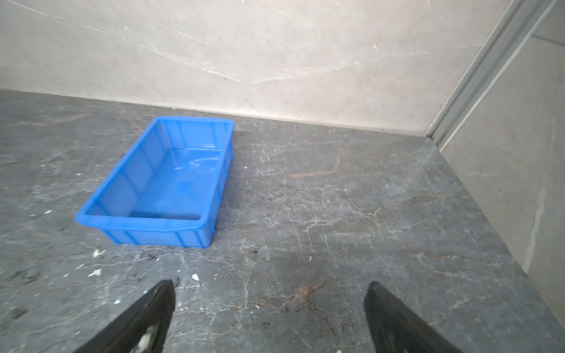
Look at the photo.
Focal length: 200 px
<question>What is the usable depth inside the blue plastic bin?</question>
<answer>0.058 meters</answer>
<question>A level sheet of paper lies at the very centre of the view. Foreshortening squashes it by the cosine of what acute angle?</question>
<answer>45 deg</answer>
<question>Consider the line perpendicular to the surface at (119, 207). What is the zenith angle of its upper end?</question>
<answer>87 deg</answer>
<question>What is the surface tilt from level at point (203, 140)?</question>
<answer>87 deg</answer>
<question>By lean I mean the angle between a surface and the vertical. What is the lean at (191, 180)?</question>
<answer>88 deg</answer>
